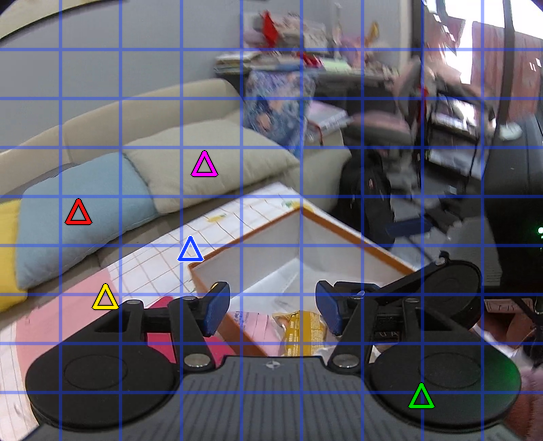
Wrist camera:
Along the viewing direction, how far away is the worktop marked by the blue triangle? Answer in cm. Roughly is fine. 49 cm.
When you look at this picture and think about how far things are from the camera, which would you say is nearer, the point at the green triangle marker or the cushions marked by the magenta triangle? The point at the green triangle marker.
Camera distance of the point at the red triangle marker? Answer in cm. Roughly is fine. 45 cm.
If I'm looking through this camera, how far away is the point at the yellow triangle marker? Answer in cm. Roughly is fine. 39 cm.
